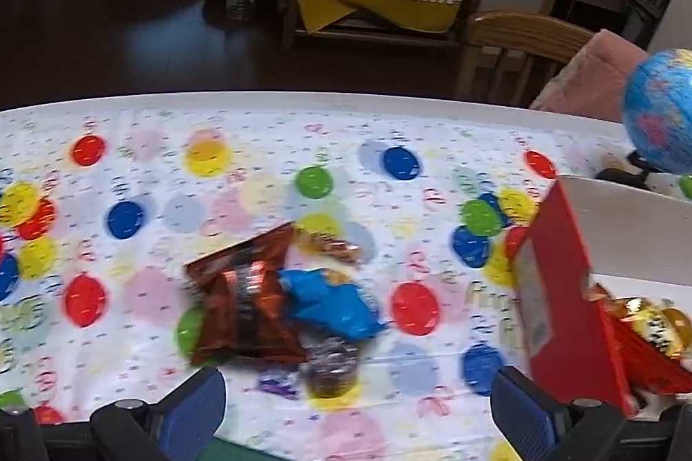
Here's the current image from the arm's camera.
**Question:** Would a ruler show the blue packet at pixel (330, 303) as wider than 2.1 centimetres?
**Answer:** yes

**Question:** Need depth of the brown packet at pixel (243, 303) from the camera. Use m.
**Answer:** 0.326 metres

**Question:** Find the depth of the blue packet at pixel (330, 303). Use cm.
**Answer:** 35.4 centimetres

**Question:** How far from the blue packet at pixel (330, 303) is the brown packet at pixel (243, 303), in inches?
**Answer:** 2.4 inches

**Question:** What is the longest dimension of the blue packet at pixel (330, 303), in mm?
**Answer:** 71 millimetres

